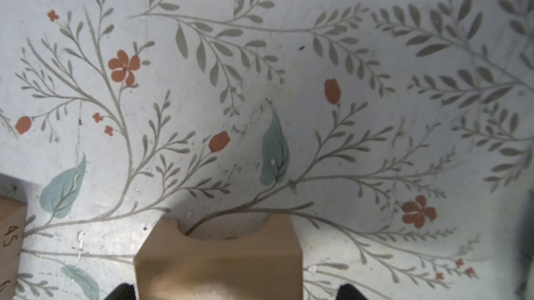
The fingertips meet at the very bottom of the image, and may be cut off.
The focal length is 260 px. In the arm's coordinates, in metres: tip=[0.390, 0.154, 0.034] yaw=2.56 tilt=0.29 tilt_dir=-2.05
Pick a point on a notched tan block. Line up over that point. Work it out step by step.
Notched tan block: at (219, 277)
Spot straight below the gripper: (233, 298)
Gap right in the image ≈ -0.005 m
Gap up in the image ≈ 0.008 m
Image right, in the arm's axes = (cos(yaw), sin(yaw)) = (cos(2.56), sin(2.56)) = (-0.836, 0.549)
Image up, in the arm's axes = (-sin(yaw), cos(yaw)) = (-0.549, -0.836)
Move = gap right × image right + gap up × image up = -0.005 × (-0.836, 0.549) + 0.008 × (-0.549, -0.836) = (0.000, -0.009) m
Target = tip + move = (0.390, 0.154) + (0.000, -0.009) = (0.390, 0.145) m
Distance to move = √(0.000² + (-0.009)²) = 0.009 m
Lined up already (within 0.02 m)? 0.009 < 0.02, so yes
